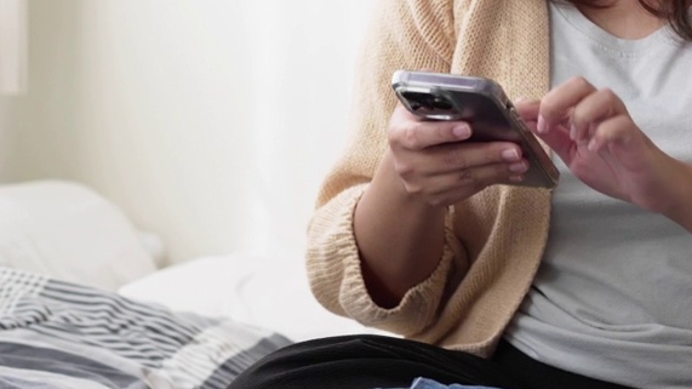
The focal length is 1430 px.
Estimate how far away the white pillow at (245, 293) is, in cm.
203.7
